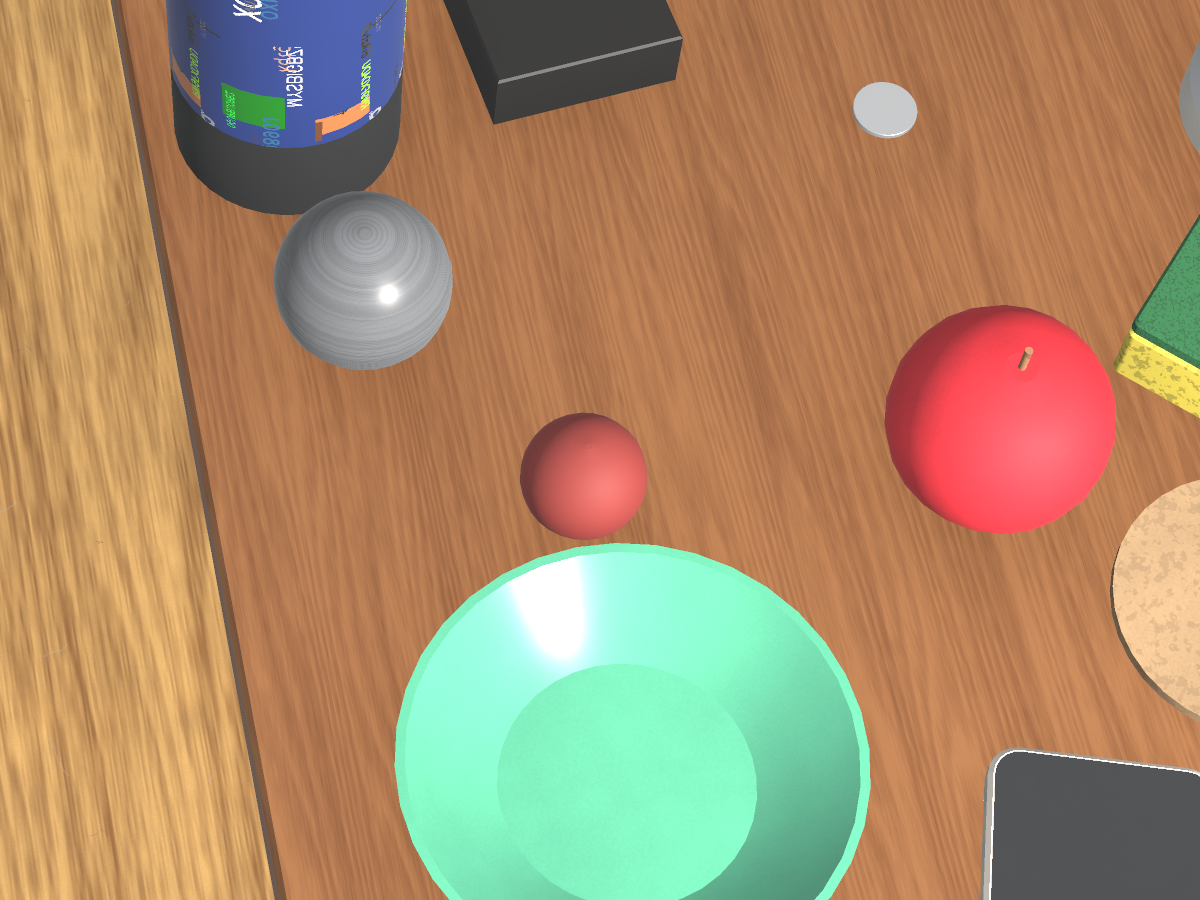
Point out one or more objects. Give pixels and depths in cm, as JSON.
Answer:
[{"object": "plate", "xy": [631, 737], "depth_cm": 91.9}]

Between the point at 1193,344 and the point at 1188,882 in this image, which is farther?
the point at 1193,344

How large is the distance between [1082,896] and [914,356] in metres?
0.173

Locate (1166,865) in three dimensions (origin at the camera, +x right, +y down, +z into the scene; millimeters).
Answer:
(171, 125, 910)

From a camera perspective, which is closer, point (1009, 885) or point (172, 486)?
point (1009, 885)

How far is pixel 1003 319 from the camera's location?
93.3cm

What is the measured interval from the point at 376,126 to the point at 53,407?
84.7 centimetres

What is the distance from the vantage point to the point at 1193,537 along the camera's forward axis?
0.969m

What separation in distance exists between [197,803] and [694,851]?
81.8cm

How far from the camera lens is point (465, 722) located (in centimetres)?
90.8

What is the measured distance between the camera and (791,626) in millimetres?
920

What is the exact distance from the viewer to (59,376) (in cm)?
179.6

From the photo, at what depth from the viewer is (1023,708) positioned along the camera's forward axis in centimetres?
93.9

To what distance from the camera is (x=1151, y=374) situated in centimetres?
98.8

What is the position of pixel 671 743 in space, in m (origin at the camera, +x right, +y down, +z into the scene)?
(0.022, 0.089, 0.919)

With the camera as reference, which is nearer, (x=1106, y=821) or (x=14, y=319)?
(x=1106, y=821)

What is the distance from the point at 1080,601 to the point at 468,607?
0.650 feet

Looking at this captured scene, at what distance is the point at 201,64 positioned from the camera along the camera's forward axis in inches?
37.06
